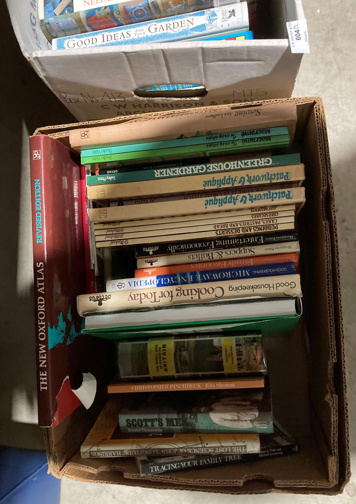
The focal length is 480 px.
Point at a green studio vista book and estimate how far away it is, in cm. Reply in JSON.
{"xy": [199, 149], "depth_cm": 62.0}
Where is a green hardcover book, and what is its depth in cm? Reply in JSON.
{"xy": [200, 318], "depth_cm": 60.4}
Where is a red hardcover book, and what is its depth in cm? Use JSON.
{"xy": [60, 284], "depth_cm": 65.9}
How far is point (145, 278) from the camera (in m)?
0.629
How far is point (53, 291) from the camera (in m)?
0.645
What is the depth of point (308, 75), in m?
0.858
